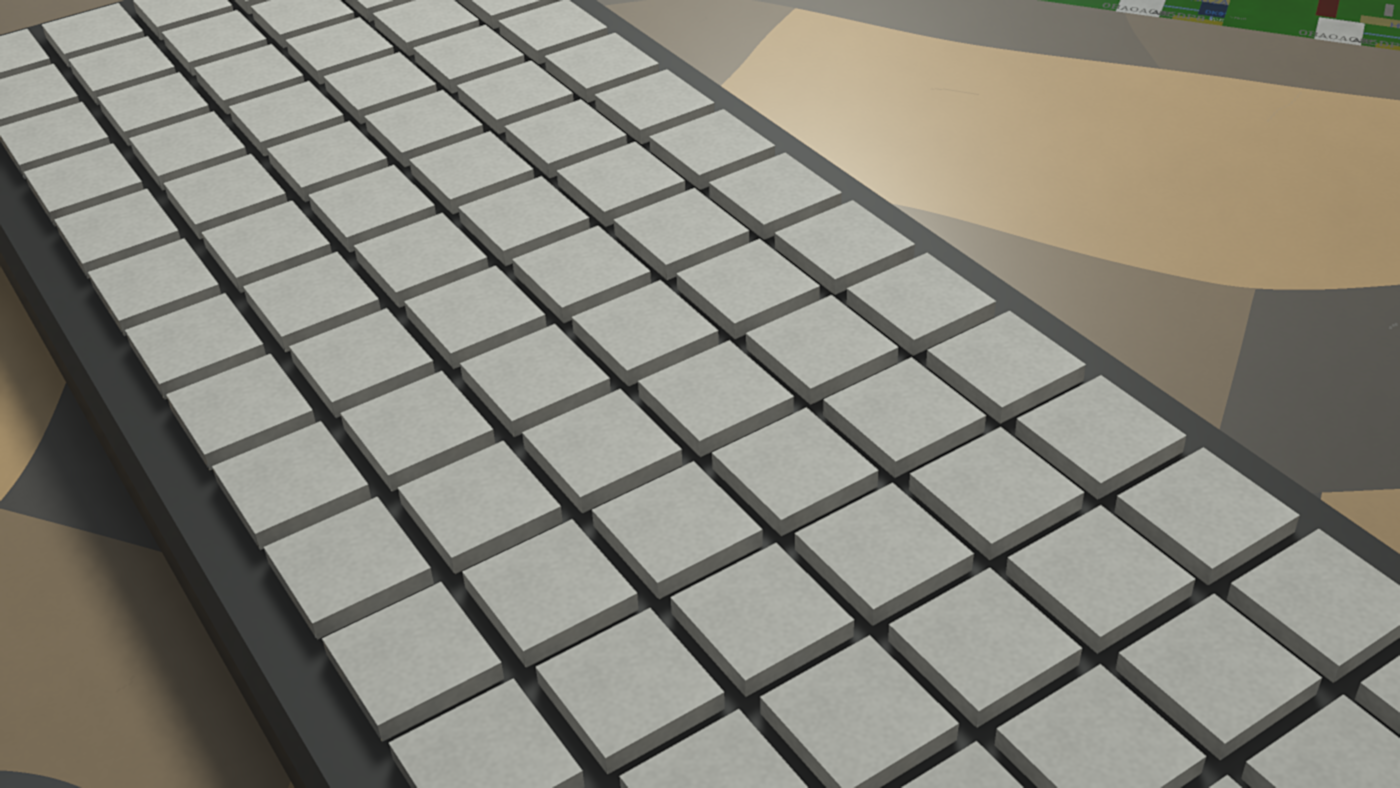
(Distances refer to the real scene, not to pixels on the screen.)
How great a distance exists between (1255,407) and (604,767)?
0.404ft

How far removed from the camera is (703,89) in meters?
0.29

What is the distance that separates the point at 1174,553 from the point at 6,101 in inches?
8.99

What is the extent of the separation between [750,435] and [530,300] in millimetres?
47

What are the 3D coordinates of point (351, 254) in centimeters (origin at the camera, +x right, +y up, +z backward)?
(-5.8, 2.3, -25.6)

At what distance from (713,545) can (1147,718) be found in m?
0.06

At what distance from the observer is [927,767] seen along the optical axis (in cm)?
17.4

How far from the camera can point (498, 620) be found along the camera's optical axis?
189 mm

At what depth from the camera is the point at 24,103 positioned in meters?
0.29

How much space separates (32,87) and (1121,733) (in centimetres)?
23.6

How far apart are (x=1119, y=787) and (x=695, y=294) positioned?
104 millimetres

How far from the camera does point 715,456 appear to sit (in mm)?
210

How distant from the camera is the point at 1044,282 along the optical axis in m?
0.27

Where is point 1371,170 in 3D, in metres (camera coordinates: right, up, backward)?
(0.126, 0.042, -0.290)

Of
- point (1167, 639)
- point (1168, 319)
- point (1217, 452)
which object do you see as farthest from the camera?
point (1168, 319)

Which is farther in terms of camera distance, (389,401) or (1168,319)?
(1168,319)

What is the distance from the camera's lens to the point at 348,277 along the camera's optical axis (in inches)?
9.67

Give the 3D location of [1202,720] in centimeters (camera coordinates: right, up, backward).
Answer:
(5.6, -3.7, -17.4)

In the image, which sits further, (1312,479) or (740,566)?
(1312,479)

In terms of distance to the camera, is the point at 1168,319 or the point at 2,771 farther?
the point at 1168,319

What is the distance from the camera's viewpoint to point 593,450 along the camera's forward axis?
0.696 ft

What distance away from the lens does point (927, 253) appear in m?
0.24

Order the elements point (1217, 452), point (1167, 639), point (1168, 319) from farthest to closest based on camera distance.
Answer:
point (1168, 319) > point (1217, 452) > point (1167, 639)
